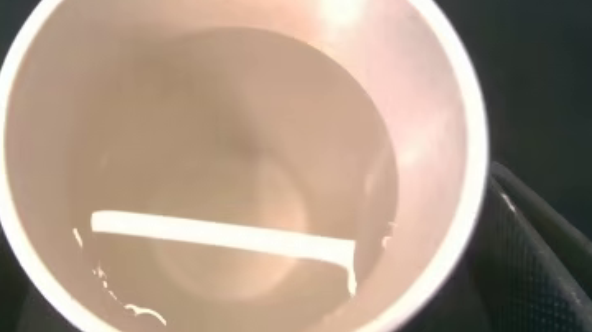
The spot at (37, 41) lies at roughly 8.4 cm from the camera.
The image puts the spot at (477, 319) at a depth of 18.3 cm.
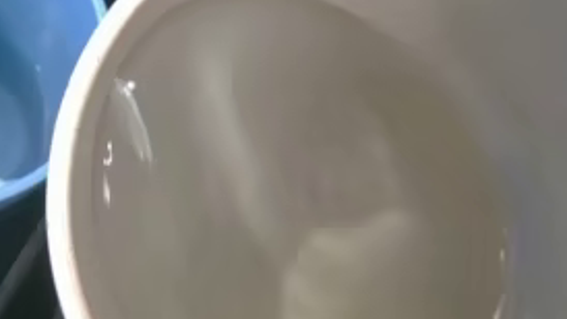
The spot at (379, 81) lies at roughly 11.4 cm from the camera.
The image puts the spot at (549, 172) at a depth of 10.0 cm.
